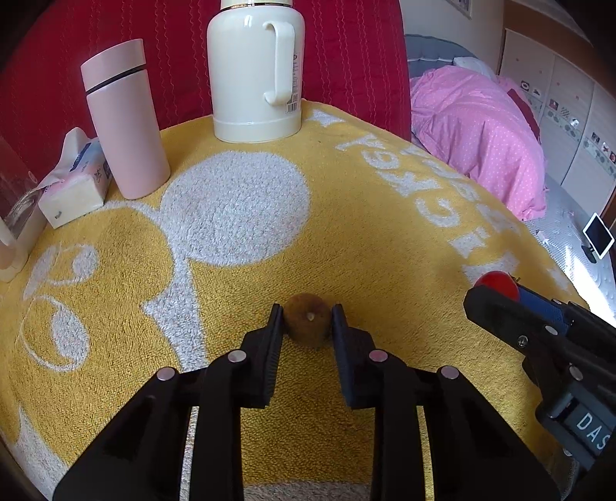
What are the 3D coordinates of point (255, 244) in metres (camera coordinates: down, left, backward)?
(-0.005, 0.035, -0.161)

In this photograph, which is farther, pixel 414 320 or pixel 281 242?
pixel 281 242

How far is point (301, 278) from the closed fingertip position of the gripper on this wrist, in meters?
0.024

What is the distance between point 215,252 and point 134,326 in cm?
7.5

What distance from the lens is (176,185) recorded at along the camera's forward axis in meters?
0.200

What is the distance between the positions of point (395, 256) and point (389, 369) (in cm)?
10.4

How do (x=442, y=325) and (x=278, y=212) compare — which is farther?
(x=278, y=212)

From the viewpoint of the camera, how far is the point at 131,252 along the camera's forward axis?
0.147m

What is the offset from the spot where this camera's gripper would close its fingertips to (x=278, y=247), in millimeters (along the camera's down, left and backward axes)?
(-38, 18, -30)

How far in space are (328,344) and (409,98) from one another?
114.9 centimetres

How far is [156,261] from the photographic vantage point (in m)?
0.146

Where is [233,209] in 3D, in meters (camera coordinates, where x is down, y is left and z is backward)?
(-0.033, 0.057, -0.179)

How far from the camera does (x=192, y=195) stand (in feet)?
0.618

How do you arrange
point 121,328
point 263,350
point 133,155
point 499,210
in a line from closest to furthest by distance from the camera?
point 263,350 < point 121,328 < point 133,155 < point 499,210

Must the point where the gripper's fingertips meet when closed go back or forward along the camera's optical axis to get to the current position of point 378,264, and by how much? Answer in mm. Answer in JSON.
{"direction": "forward", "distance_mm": 25}

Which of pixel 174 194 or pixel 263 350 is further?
pixel 174 194

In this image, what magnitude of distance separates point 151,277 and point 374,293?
0.490 ft

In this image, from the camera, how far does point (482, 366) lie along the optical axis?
10.7 cm

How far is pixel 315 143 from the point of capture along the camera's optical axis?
263 millimetres

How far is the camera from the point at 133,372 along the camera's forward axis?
0.098m

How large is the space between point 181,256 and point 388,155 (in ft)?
0.811

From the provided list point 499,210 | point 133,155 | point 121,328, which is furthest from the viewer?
point 499,210

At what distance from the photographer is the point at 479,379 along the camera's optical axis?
4.00 inches

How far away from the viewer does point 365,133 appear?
0.976 ft

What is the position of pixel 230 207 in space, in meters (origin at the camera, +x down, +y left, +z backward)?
(-0.036, 0.059, -0.181)

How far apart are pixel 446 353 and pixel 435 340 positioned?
0.012 metres

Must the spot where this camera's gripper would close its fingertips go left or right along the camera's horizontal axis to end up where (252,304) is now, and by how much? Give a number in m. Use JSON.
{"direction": "left", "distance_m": 0.030}
